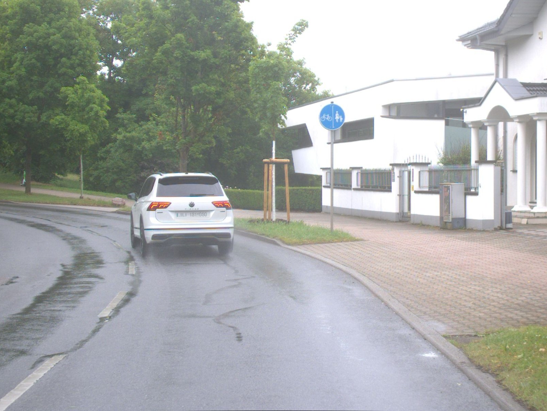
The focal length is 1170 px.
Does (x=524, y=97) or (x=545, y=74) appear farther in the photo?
(x=545, y=74)

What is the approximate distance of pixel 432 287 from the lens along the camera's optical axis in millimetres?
15343

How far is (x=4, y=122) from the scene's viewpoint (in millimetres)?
59165

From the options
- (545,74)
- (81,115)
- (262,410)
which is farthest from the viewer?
(81,115)

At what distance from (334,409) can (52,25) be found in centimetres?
5336

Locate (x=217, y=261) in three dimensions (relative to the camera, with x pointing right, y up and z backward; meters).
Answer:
(-1.04, -1.04, -22.01)

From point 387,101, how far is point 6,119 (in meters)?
19.3

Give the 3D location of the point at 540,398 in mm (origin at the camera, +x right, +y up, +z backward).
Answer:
(1772, -1274, -7779)

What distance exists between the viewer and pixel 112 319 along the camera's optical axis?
504 inches

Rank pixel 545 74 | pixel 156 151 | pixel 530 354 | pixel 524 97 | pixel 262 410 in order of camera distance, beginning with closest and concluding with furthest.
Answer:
pixel 262 410 → pixel 530 354 → pixel 524 97 → pixel 545 74 → pixel 156 151

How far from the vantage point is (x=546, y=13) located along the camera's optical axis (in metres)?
37.2

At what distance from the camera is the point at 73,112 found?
5655 centimetres

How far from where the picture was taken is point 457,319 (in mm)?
12354

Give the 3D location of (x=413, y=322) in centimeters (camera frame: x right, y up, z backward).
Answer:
(147, -121, -1225)

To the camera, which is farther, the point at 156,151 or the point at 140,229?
the point at 156,151

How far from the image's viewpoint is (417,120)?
5615 cm

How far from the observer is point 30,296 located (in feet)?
51.0

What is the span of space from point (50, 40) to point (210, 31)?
20.4 m

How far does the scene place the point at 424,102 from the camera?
194 ft

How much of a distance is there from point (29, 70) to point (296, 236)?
3624 centimetres

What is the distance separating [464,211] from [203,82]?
14859 mm

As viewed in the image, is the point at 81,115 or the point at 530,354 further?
the point at 81,115

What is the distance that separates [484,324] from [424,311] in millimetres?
1441
